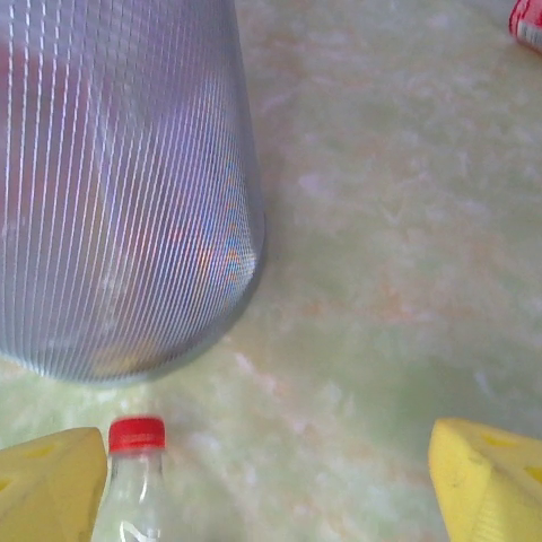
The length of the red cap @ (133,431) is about 29 millimetres.
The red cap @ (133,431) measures 16 millimetres across.
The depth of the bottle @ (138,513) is 250 millimetres.
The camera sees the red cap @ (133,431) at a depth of 232 millimetres.
